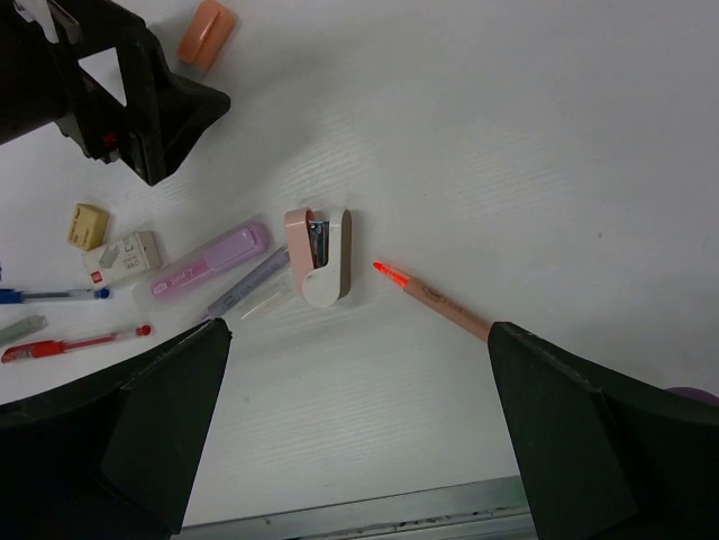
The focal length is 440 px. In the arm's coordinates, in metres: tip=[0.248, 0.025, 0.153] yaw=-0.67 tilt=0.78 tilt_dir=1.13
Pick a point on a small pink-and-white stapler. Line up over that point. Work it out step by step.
Small pink-and-white stapler: pixel (318, 257)
Where the gripper would land: (408, 278)
Offset right in the image ≈ -0.057 m
Offset up in the image ≈ 0.015 m
Image right, in the arm's axes = (cos(yaw), sin(yaw)) = (cos(-0.67), sin(-0.67)) = (0.784, -0.621)
Image up, in the arm's axes = (-sin(yaw), cos(yaw)) = (0.621, 0.784)
Move = offset right * image right + offset up * image up = -0.057 * (0.784, -0.621) + 0.015 * (0.621, 0.784) = (-0.035, 0.047) m
Target = tip + move = (0.248, 0.025) + (-0.035, 0.047) = (0.213, 0.072) m
Distance to move = sqrt((-0.035)^2 + 0.047^2) = 0.059 m
Lined up to begin with (within 0.02 m)? 0.059 >= 0.02, so no
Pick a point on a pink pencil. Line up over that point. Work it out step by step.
Pink pencil: pixel (433, 298)
Where the gripper would land: (408, 278)
Offset right in the image ≈ 0.016 m
Offset up in the image ≈ -0.013 m
Image right, in the arm's axes = (cos(yaw), sin(yaw)) = (cos(-0.67), sin(-0.67)) = (0.784, -0.621)
Image up, in the arm's axes = (-sin(yaw), cos(yaw)) = (0.621, 0.784)
Move = offset right * image right + offset up * image up = 0.016 * (0.784, -0.621) + (-0.013) * (0.621, 0.784) = (0.004, -0.020) m
Target = tip + move = (0.248, 0.025) + (0.004, -0.020) = (0.252, 0.005) m
Distance to move = sqrt(0.004^2 + (-0.020)^2) = 0.02040 m
Lined up to begin with (within 0.02 m)? 0.02040 >= 0.02, so no
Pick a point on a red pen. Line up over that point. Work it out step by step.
Red pen: pixel (73, 343)
Where the gripper would land: (408, 278)
Offset right in the image ≈ -0.279 m
Offset up in the image ≈ -0.060 m
Image right, in the arm's axes = (cos(yaw), sin(yaw)) = (cos(-0.67), sin(-0.67)) = (0.784, -0.621)
Image up, in the arm's axes = (-sin(yaw), cos(yaw)) = (0.621, 0.784)
Move = offset right * image right + offset up * image up = -0.279 * (0.784, -0.621) + (-0.060) * (0.621, 0.784) = (-0.256, 0.126) m
Target = tip + move = (0.248, 0.025) + (-0.256, 0.126) = (-0.008, 0.151) m
Distance to move = sqrt((-0.256)^2 + 0.126^2) = 0.285 m
Lined up to begin with (within 0.02 m)? 0.285 >= 0.02, so no
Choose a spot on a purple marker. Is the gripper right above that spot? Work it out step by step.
Purple marker: pixel (208, 268)
Where the gripper would land: (408, 278)
Offset right in the image ≈ -0.141 m
Offset up in the image ≈ 0.006 m
Image right, in the arm's axes = (cos(yaw), sin(yaw)) = (cos(-0.67), sin(-0.67)) = (0.784, -0.621)
Image up, in the arm's axes = (-sin(yaw), cos(yaw)) = (0.621, 0.784)
Move = offset right * image right + offset up * image up = -0.141 * (0.784, -0.621) + 0.006 * (0.621, 0.784) = (-0.107, 0.092) m
Target = tip + move = (0.248, 0.025) + (-0.107, 0.092) = (0.141, 0.117) m
Distance to move = sqrt((-0.107)^2 + 0.092^2) = 0.141 m
Lined up (within 0.02 m)? 0.141 >= 0.02, so no
